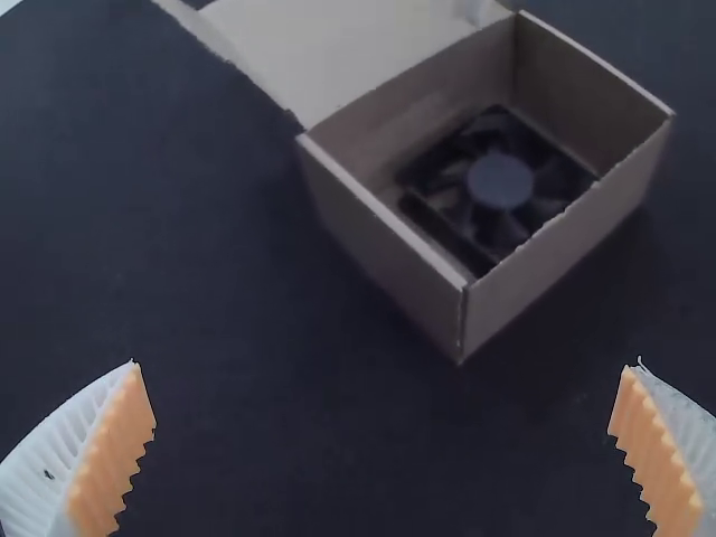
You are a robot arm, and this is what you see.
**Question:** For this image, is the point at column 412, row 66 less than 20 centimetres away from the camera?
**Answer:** No

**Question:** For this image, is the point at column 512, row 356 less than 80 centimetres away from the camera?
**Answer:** Yes

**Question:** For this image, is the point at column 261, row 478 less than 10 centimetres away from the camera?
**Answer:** No

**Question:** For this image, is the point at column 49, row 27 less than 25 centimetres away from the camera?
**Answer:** No

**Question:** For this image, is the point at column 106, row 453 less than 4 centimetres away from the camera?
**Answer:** No

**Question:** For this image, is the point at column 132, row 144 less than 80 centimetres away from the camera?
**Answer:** Yes

